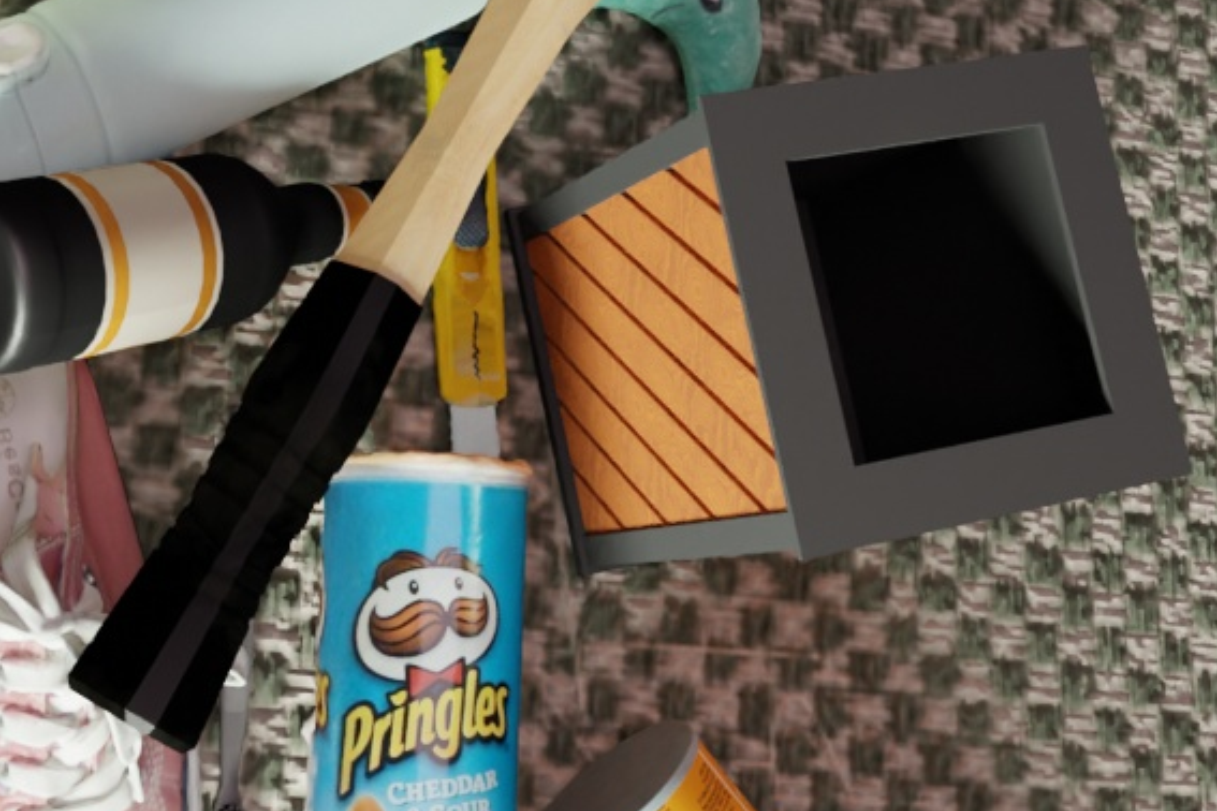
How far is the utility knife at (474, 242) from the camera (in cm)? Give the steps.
Edge pixels: (455, 33), (474, 456)
Real size across the line of sight ≈ 15.8 cm
Size in the image = √((474 − 455)² + (456 − 33)²) = 423 px
Focal length ≈ 1970 px
Depth = focal length × real size ÷ size in the image = 1970 × 15.8 ÷ 423 = 73.6 cm
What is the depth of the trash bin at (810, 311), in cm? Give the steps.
Edge pixels: (540, 381), (1140, 251)
Real size across the line of sight ≈ 21.2 cm
Size in the image = √((1140 − 540)² + (381 − 251)²) = 614 px
Depth = focal length × real size ÷ size in the image = 1970 × 21.2 ÷ 614 = 68.0 cm
